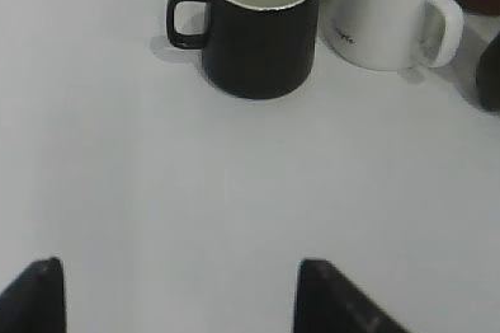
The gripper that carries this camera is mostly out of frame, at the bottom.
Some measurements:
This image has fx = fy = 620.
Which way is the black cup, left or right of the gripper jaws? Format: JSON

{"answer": "right"}

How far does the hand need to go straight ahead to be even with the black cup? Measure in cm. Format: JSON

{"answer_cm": 34.1}

